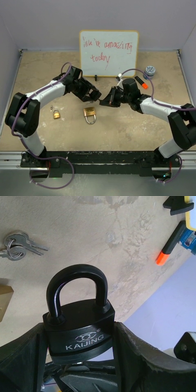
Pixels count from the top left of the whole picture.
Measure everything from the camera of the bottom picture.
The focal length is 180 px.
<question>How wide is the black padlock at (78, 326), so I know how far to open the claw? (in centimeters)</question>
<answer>approximately 5.5 cm</answer>
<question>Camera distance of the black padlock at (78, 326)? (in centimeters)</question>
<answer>approximately 12.6 cm</answer>
